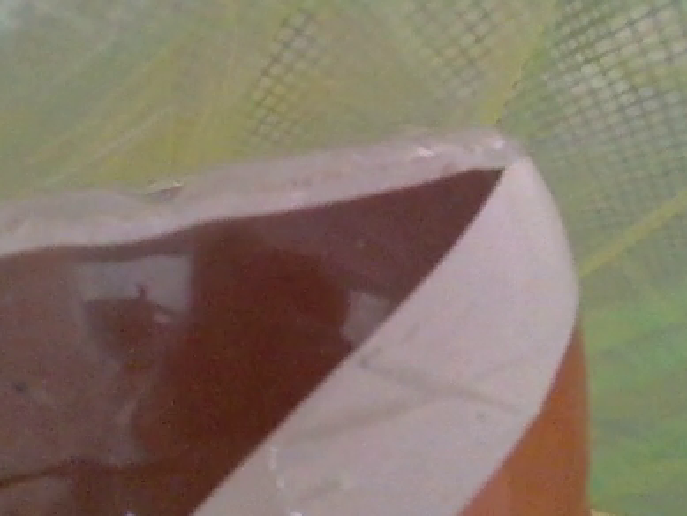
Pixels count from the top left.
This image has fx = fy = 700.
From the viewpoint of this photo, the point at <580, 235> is 0.163 m away.
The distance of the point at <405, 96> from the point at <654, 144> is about 0.046 m.
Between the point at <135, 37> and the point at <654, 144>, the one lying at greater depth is the point at <654, 144>.
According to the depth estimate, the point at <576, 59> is 0.116 m from the camera.
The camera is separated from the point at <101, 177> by 0.111 m.
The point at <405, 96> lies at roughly 0.123 m from the camera.
